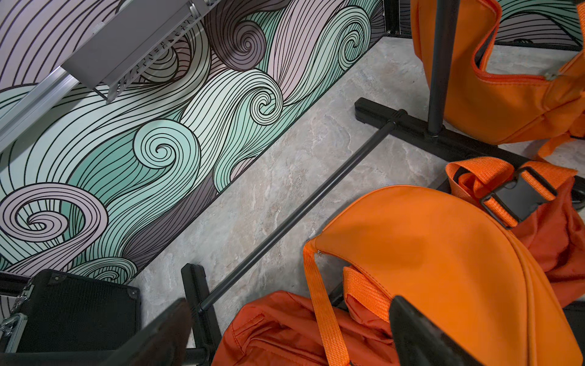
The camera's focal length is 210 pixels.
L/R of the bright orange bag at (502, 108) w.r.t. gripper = right
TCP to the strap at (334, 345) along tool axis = 7.8 cm
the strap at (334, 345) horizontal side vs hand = right
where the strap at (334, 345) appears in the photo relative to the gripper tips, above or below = below
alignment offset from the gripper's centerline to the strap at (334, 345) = right 5.5 cm; down 18.4 cm
